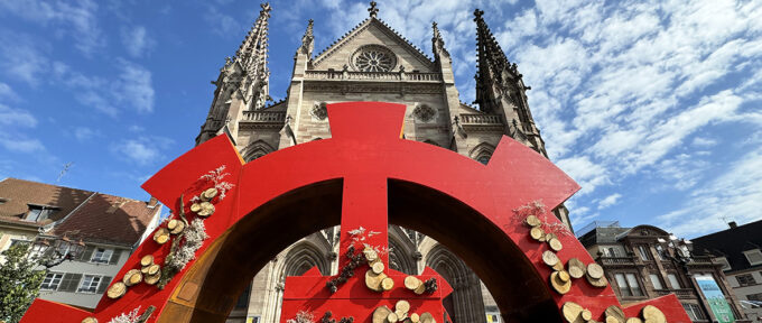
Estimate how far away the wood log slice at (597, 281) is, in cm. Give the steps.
Opposite edges: (585, 279), (608, 279)
Real span ≈ 36.6 cm
Span in the image = 608 − 585 = 23 px
Focal length ≈ 320 px
Depth = focal length × real span / span in the image = 320 × 36.6 / 23 = 509.2 cm
